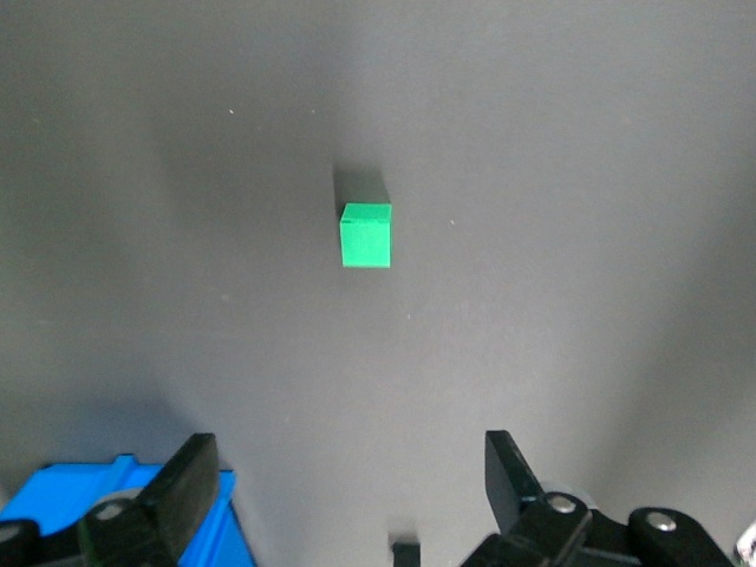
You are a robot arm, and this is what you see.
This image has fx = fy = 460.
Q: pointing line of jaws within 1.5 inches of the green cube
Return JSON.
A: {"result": false}
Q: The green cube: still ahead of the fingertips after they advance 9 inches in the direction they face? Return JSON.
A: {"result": false}
